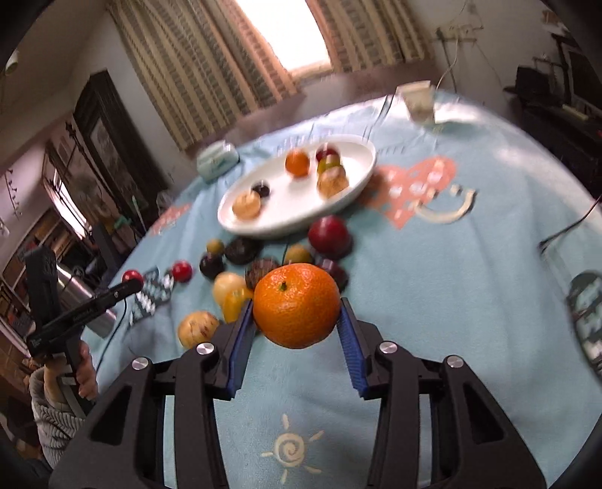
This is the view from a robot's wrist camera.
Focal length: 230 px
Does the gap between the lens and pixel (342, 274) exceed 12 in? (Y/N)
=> N
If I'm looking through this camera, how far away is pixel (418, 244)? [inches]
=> 7.5 in
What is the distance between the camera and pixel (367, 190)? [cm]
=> 28.5 cm
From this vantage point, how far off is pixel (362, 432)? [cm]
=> 10.3 cm
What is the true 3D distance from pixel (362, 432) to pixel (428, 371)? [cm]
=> 8.0 cm
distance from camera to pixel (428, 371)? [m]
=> 0.064 m
